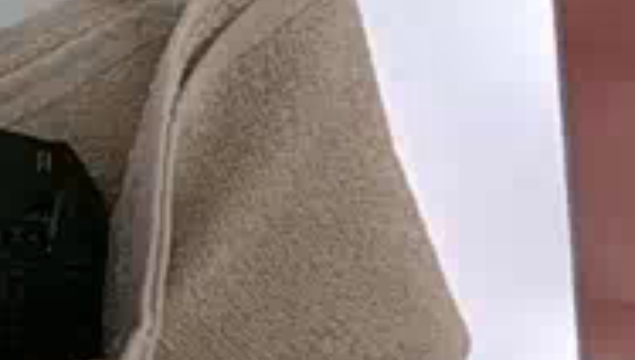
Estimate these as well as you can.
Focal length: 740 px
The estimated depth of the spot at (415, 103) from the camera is 35.2 cm.
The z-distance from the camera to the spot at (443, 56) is 36.1 cm.
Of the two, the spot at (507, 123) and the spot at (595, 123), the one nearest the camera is the spot at (507, 123).
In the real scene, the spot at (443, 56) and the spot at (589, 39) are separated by 218.4 cm, point to point.
